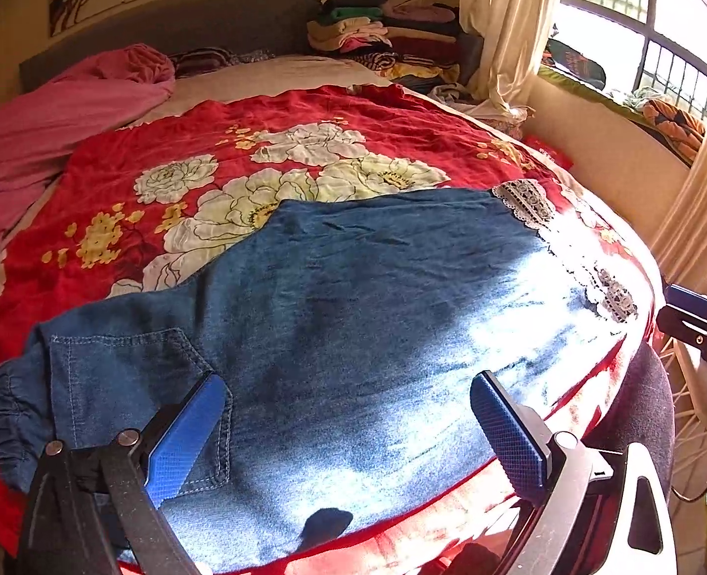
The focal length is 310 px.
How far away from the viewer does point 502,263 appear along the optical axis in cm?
23.1

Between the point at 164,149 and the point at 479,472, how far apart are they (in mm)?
573

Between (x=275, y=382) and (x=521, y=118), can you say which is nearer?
(x=275, y=382)

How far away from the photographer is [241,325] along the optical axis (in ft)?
0.56

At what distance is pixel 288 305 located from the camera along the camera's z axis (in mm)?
185

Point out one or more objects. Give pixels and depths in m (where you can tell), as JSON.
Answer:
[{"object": "back pocket", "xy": [124, 372], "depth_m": 0.136}, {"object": "crumpled pink sheet", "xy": [50, 125]}, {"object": "red floral blanket", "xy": [297, 110], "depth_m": 0.502}, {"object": "curtain", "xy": [509, 41]}, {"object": "barred window", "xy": [643, 41]}]

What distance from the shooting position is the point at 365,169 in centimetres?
33.7

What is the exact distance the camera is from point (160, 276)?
0.21 m

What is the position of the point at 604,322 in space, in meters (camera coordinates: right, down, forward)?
(0.224, 0.030, 0.201)

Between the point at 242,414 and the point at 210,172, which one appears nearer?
the point at 242,414

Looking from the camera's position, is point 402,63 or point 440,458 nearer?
point 440,458

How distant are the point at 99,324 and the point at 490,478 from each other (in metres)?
0.27

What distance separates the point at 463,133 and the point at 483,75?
138.6cm

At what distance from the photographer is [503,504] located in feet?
0.48

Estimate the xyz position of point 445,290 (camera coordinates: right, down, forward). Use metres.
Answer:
(0.066, 0.002, 0.211)

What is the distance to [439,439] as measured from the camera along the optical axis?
14.9 cm

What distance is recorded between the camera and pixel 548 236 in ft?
0.84

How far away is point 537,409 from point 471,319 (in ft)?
0.26
